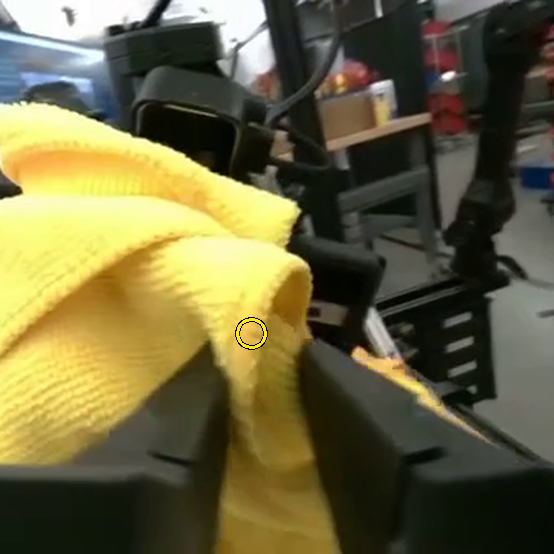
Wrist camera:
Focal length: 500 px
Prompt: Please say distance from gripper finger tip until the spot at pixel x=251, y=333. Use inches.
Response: 0.8

